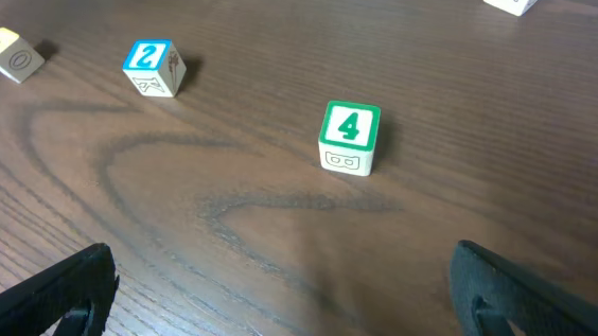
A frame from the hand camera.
[INFO] the block at x=349, y=130 horizontal side vs hand: right
[INFO] the block at x=349, y=130 forward offset from the gripper tips along the gripper's axis: 10.1 cm
